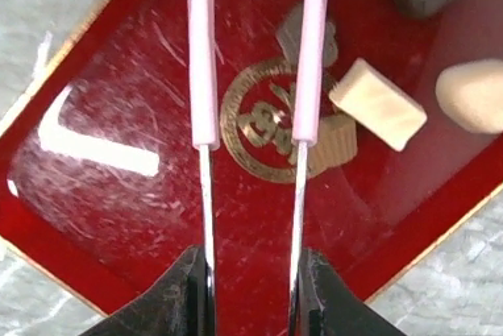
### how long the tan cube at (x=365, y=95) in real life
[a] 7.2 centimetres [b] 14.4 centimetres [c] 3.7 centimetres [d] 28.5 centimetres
c

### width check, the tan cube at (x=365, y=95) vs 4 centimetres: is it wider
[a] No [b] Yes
a

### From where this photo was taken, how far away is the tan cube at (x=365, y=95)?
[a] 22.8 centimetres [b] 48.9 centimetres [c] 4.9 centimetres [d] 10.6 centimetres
a

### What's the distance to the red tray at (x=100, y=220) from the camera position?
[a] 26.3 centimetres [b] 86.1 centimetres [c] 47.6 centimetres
a

